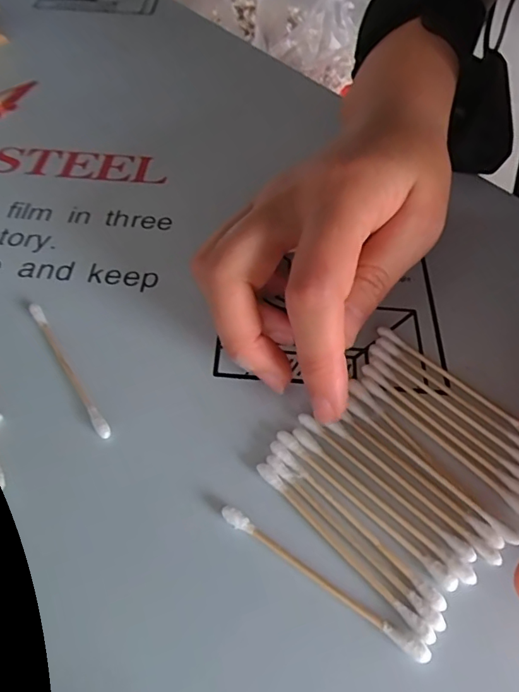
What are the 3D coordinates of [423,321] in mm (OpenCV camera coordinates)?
(70, -11, 207)

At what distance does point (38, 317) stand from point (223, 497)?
0.107m

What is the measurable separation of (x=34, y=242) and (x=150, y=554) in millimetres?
154

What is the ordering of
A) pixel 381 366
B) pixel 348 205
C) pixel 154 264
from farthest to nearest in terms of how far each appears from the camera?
pixel 154 264
pixel 381 366
pixel 348 205

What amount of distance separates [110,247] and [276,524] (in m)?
0.146

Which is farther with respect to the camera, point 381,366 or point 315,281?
point 381,366

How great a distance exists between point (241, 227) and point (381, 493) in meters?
0.104

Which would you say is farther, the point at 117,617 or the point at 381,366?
the point at 381,366

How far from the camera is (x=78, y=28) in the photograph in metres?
0.364

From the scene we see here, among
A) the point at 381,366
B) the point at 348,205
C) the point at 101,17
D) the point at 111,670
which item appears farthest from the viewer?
the point at 101,17

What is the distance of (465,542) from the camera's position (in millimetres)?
155

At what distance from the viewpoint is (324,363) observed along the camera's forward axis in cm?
15.8

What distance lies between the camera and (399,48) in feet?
0.729

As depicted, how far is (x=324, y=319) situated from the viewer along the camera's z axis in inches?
6.06

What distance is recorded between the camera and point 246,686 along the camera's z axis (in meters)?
0.136

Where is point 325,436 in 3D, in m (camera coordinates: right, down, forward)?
(0.024, 0.032, 0.174)

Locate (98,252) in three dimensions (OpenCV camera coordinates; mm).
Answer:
(-75, -43, 225)

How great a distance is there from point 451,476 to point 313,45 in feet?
2.323

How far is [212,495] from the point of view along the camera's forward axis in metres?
0.164

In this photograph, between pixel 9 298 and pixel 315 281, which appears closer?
pixel 315 281

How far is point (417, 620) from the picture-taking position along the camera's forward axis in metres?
0.142

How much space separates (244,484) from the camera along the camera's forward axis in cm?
16.5

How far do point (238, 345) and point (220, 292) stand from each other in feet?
0.063
